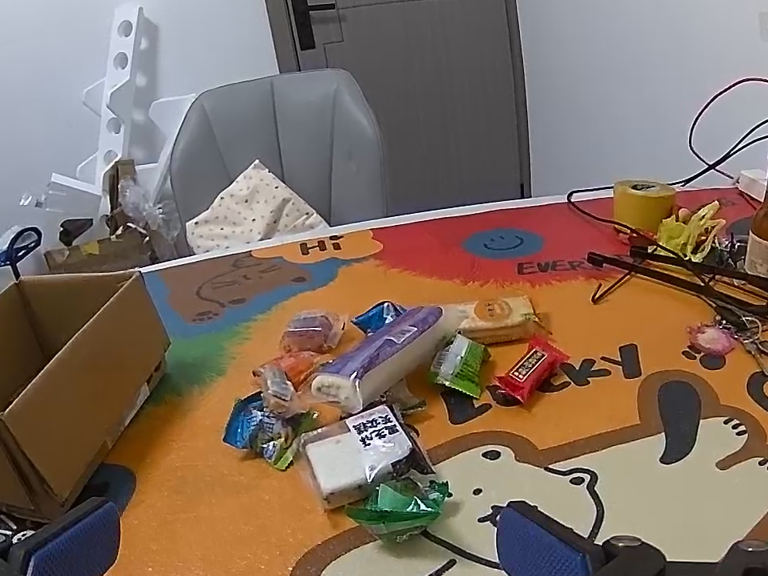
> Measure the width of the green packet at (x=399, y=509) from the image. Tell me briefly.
Around 33 millimeters across.
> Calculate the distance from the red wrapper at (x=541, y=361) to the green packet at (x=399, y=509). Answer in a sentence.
It's about 188 millimeters.
